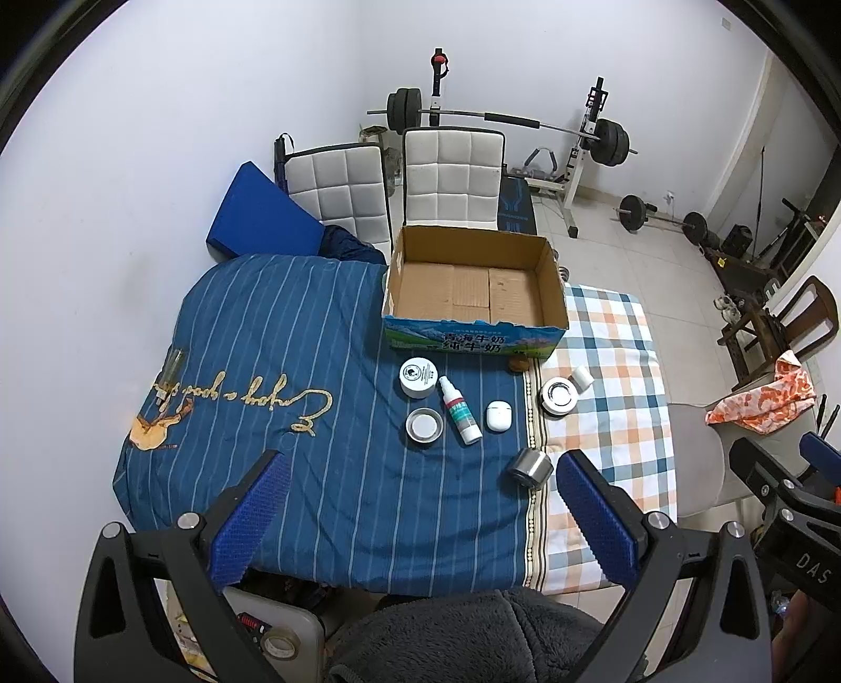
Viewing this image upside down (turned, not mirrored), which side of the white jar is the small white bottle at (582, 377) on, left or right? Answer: left
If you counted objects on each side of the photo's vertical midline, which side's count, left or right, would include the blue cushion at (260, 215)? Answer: left
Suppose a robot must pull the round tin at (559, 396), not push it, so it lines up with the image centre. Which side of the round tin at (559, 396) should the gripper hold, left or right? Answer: left
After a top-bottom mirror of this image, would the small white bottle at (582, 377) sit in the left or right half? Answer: right
